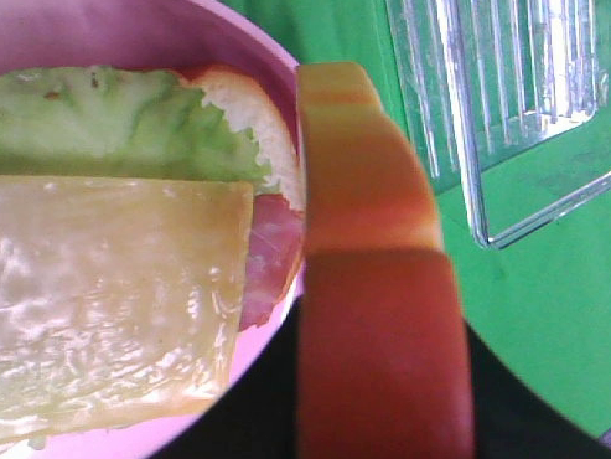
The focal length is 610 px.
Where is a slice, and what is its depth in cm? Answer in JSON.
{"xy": [110, 278], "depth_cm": 18.9}
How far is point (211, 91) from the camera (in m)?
0.190
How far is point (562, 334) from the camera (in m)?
0.369
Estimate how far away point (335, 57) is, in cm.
24.1
